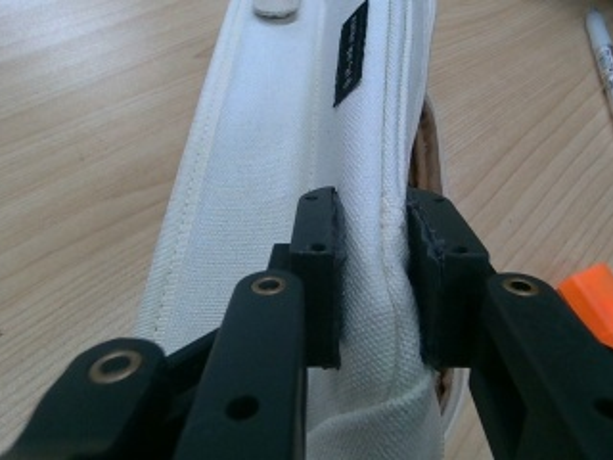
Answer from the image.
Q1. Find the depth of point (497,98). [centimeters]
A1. 24.6 centimeters

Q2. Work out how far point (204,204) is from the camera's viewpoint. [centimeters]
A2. 18.6 centimeters

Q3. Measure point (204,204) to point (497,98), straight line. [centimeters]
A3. 18.6 centimeters

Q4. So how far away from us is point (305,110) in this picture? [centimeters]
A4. 20.2 centimeters

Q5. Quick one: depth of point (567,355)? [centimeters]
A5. 5.5 centimeters

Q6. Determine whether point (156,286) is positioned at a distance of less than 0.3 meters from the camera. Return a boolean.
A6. True

